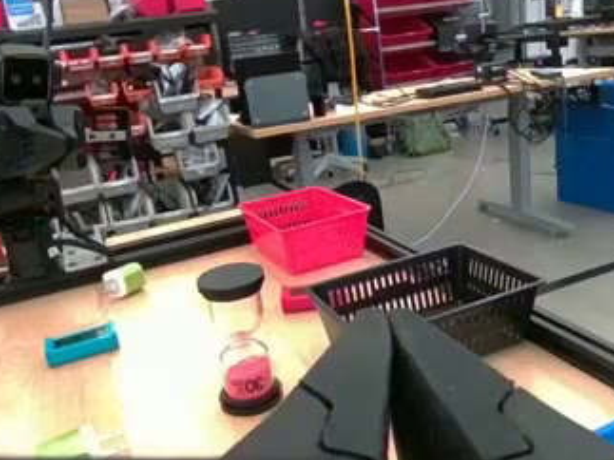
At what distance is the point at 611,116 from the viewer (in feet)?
8.821

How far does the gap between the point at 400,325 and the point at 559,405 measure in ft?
1.117

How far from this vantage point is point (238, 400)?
0.431 metres

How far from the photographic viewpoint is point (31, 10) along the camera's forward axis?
2.076 metres

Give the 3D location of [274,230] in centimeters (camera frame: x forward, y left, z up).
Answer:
(64.9, 3.3, -0.1)

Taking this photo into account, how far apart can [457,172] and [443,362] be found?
3.934 m

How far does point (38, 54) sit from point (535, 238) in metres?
2.495

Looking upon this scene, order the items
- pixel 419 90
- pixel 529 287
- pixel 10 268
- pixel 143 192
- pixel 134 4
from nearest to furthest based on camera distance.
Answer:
1. pixel 529 287
2. pixel 10 268
3. pixel 134 4
4. pixel 143 192
5. pixel 419 90

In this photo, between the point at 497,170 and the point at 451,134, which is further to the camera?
the point at 451,134

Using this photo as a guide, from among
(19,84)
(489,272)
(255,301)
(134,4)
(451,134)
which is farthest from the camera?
(451,134)

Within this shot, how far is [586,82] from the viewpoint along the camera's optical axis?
2.590m

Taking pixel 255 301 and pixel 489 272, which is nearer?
pixel 255 301

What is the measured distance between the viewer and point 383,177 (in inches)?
159.34

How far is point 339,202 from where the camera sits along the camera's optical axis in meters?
0.724

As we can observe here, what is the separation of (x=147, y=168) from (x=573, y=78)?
69.78 inches

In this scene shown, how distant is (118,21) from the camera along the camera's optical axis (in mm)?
2042

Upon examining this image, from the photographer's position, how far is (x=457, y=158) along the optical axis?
13.749ft

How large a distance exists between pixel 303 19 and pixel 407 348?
4344 millimetres

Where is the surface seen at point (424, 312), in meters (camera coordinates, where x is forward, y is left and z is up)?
(0.526, -0.101, -0.071)

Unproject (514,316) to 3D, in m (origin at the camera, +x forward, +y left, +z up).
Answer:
(0.445, -0.151, -0.063)

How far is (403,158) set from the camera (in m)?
4.398

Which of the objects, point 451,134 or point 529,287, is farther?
point 451,134

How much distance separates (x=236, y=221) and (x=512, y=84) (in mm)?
2028
